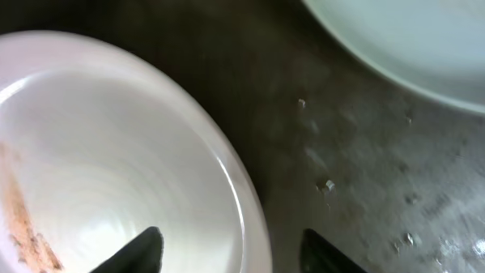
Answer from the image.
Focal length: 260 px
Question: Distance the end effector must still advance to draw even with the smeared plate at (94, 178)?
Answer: 0.043 m in the pointing direction.

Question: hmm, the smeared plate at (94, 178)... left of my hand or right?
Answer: Hmm, left.

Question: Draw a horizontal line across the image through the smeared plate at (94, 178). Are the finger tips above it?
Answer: No.

